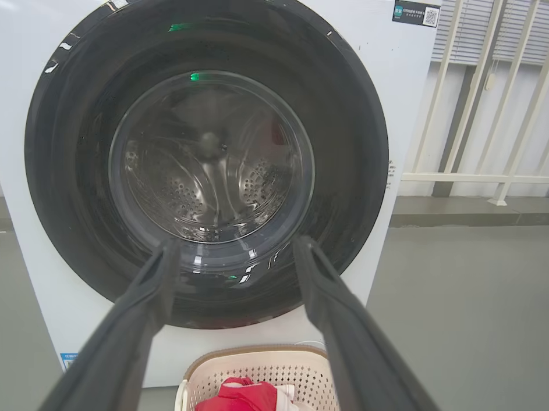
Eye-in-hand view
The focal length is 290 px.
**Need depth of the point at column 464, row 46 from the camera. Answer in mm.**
Roughly 1167 millimeters from the viewpoint.

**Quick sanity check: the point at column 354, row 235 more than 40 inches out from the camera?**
No

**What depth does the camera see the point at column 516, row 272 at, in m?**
That's 1.135 meters.

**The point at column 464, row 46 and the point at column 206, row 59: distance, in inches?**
roughly 49.3 inches

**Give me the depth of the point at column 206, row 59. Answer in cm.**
Estimated at 33.2 centimeters.

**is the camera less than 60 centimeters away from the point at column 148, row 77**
Yes

